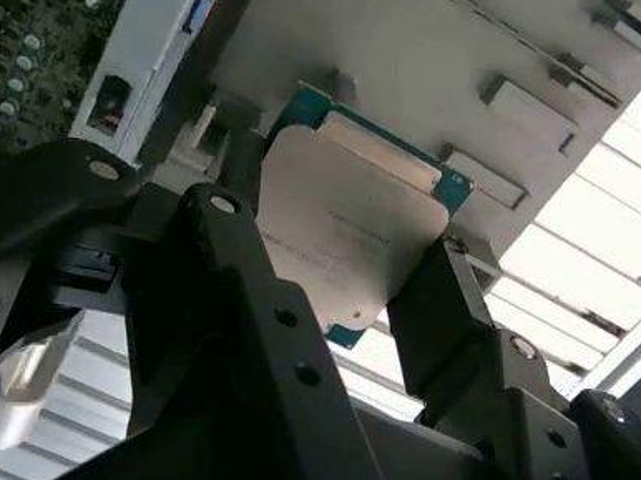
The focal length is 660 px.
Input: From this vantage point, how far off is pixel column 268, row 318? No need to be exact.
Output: 3 inches
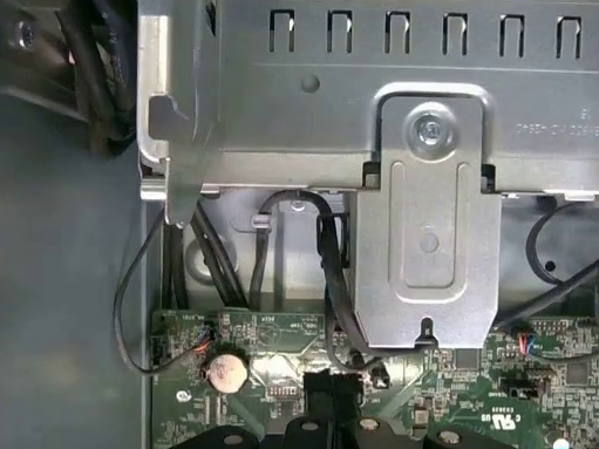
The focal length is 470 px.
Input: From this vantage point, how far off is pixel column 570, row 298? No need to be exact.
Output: 10 inches
